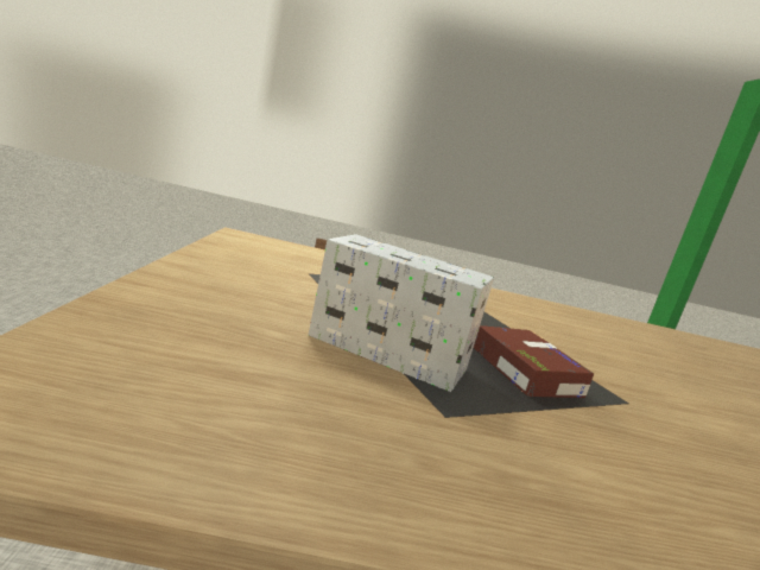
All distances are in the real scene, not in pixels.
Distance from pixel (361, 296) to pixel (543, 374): 215mm
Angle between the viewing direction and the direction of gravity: 74°
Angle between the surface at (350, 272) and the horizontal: 90°
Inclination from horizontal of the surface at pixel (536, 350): 0°
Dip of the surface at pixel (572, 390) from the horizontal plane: 90°
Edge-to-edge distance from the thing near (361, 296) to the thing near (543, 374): 46mm
